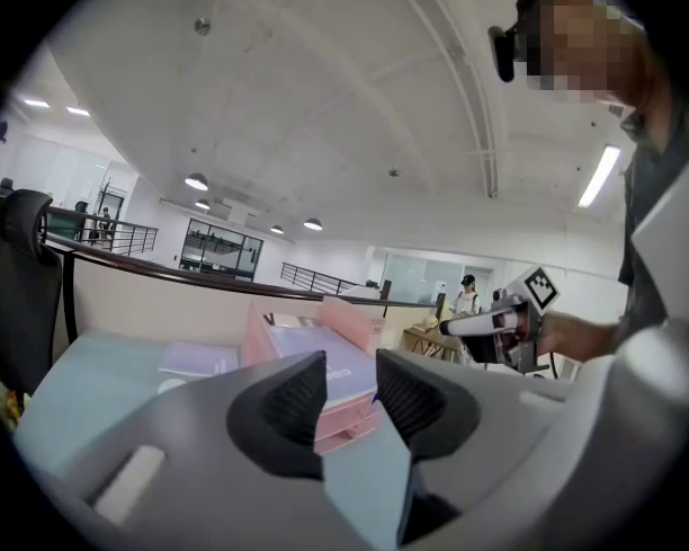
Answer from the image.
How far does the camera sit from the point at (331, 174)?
Estimated at 148.5 in.
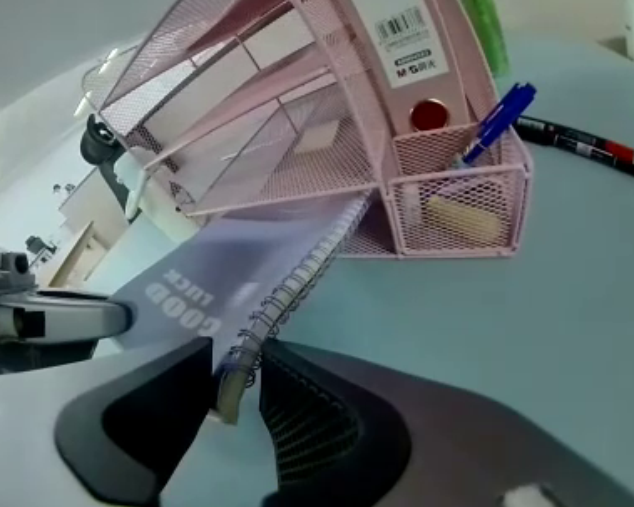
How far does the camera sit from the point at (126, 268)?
Estimated at 16.5 in.
